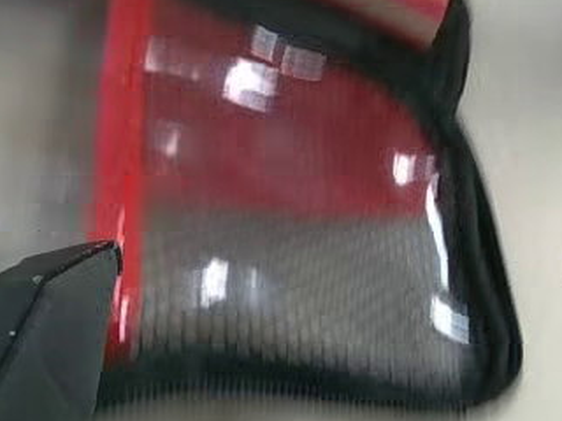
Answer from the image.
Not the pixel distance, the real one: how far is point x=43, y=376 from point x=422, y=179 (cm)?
15.6
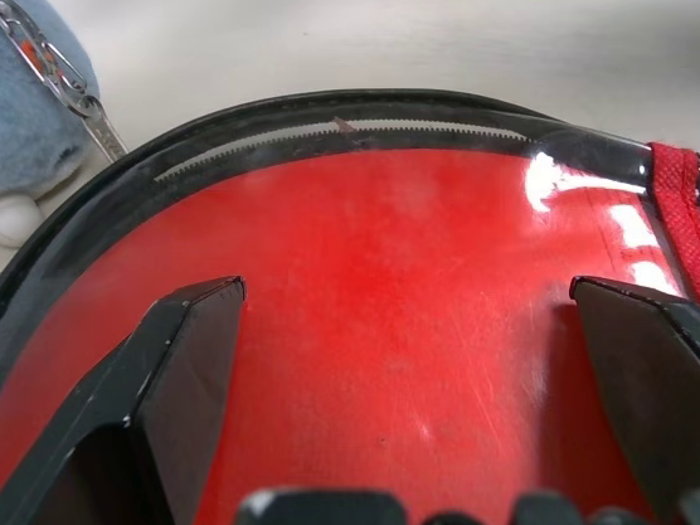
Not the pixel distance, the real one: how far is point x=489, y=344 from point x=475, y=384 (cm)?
0.9
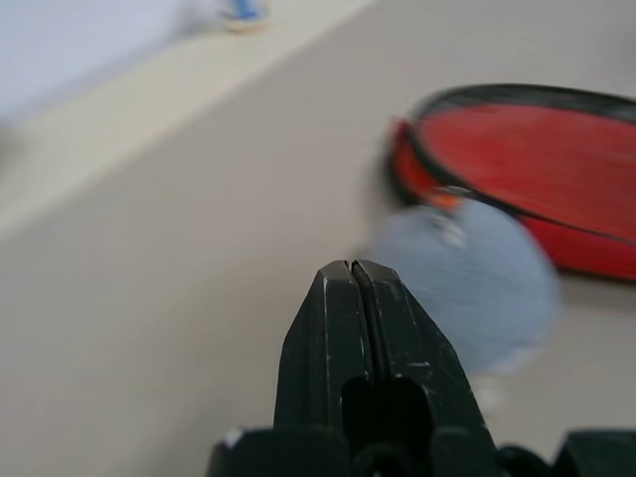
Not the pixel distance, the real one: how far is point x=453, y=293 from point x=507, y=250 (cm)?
2.3
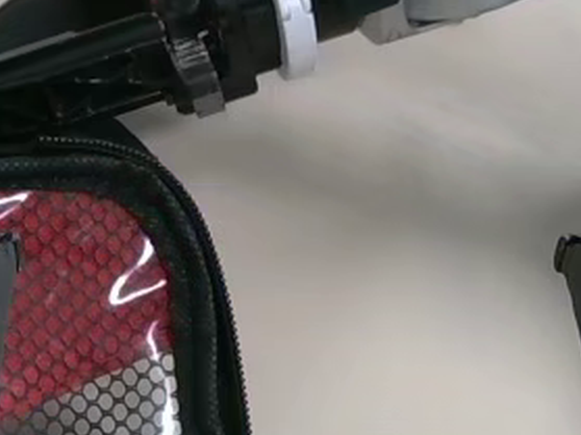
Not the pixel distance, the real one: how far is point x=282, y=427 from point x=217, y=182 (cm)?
9.4
